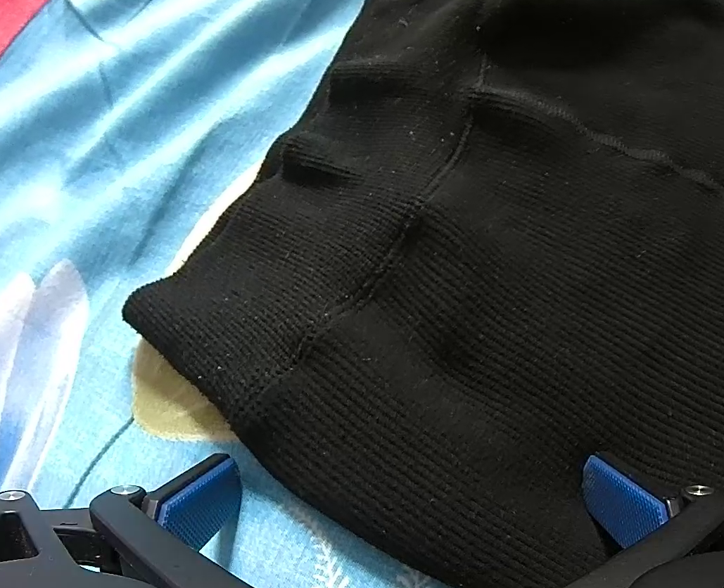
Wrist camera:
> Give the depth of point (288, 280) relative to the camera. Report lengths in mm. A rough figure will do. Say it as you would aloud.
one hundred sixty-five millimetres
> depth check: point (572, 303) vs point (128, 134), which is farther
point (128, 134)
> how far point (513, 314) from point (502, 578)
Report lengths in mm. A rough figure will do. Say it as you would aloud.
seventy-four millimetres
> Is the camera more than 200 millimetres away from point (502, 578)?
no
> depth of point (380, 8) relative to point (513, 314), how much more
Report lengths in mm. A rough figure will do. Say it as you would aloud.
seventy-four millimetres
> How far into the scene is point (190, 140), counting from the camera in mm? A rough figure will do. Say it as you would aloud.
two hundred nine millimetres
